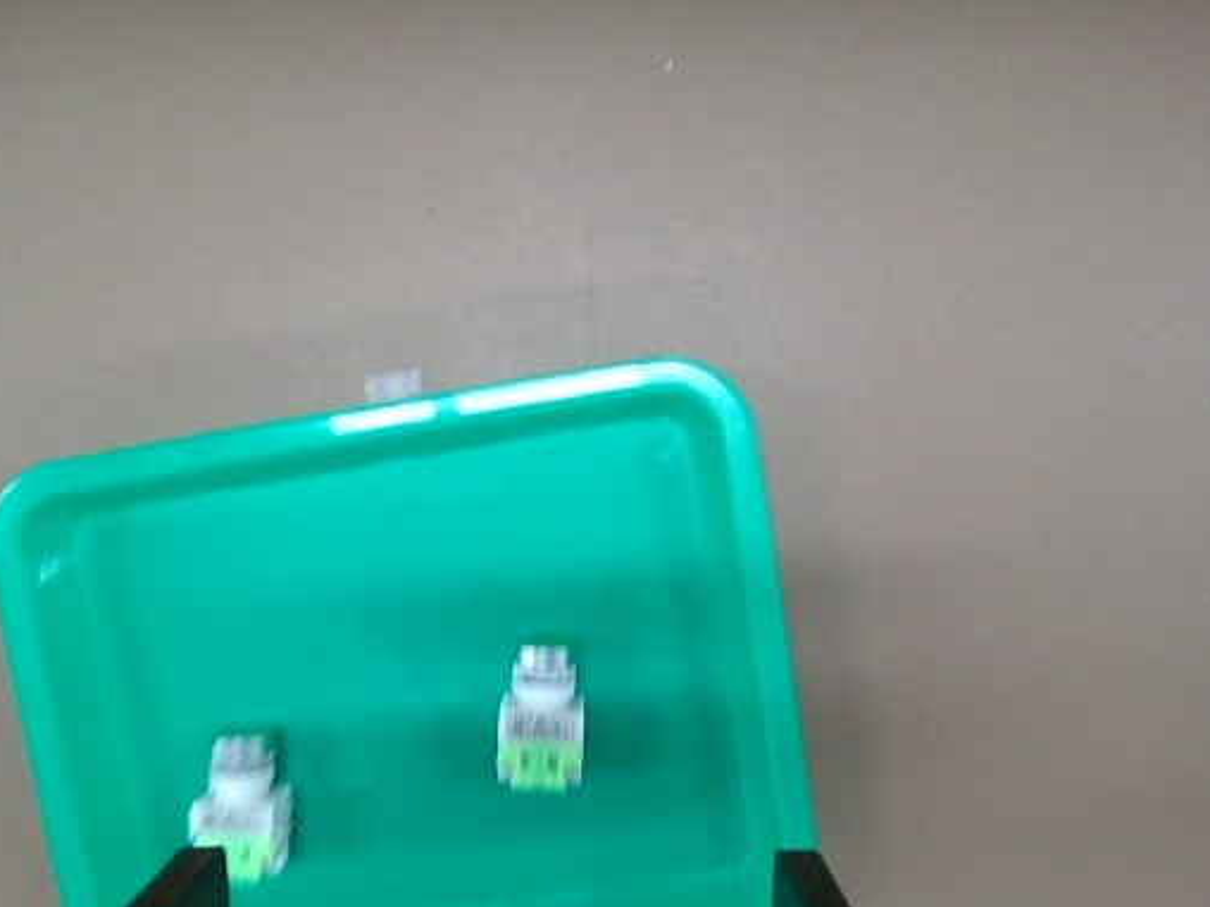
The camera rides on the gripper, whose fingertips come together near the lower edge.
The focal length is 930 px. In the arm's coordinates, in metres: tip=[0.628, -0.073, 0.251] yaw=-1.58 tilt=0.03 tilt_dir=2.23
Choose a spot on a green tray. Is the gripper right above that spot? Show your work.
Green tray: pixel (329, 582)
Spot straight below the gripper: (552, 600)
Error right in the image ≈ -0.101 m
Error up in the image ≈ 0.011 m
Image right, in the arm's axes = (cos(yaw), sin(yaw)) = (cos(-1.58), sin(-1.58)) = (-0.009, -1.000)
Image up, in the arm's axes = (-sin(yaw), cos(yaw)) = (1.000, -0.009)
Move = error right × image right + error up × image up = -0.101 × (-0.009, -1.000) + 0.011 × (1.000, -0.009) = (0.012, 0.101) m
Goal = tip + move = (0.628, -0.073) + (0.012, 0.101) = (0.640, 0.028) m
Length of the move = √(0.012² + 0.101²) = 0.102 m
Lined up (within 0.02 m)? 0.102 ≥ 0.02, so no
